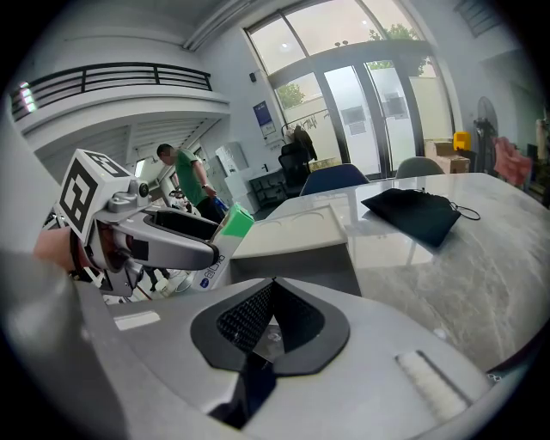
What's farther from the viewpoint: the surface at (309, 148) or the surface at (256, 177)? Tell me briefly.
Looks like the surface at (256, 177).
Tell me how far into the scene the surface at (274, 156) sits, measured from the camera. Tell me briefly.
The camera is 8.2 ft from the surface at (274, 156).
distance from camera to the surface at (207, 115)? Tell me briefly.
The depth is 6.6 ft.
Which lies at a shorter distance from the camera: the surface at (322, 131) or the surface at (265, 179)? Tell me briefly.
The closer one is the surface at (322, 131).
